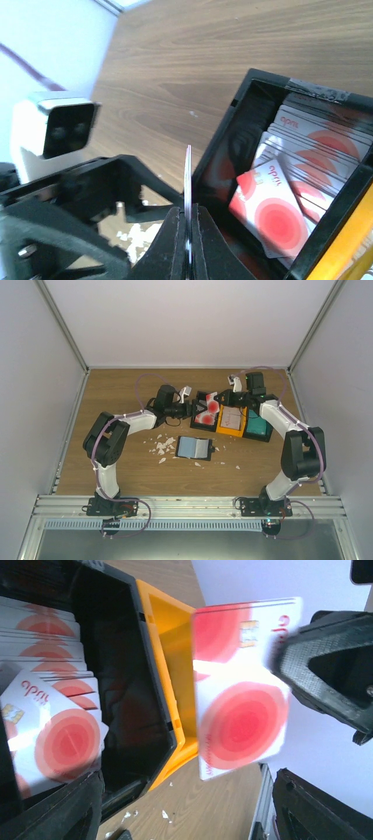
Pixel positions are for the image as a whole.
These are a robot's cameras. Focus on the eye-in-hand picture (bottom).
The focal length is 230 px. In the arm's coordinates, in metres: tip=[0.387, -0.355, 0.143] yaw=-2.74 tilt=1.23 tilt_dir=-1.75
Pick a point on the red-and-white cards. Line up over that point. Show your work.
Red-and-white cards: pixel (52, 711)
Where the gripper would land: (40, 797)
Error right in the image ≈ -0.014 m, after correcting for the viewing angle (in raw pixels, the point is right of the landing spot)
Error up in the image ≈ 0.054 m
Image right, in the arm's axes = (cos(yaw), sin(yaw)) = (cos(-2.74), sin(-2.74)) = (-0.920, -0.391)
Image up, in the arm's axes = (-sin(yaw), cos(yaw)) = (0.391, -0.920)
Move = error right × image right + error up × image up = -0.014 × (-0.920, -0.391) + 0.054 × (0.391, -0.920) = (0.034, -0.044) m
Target = tip + move = (0.387, -0.355) + (0.034, -0.044) = (0.421, -0.399) m
Distance to move = √(0.034² + (-0.044)²) = 0.056 m
Lined up before the move (within 0.02 m)? 0.056 ≥ 0.02, so no
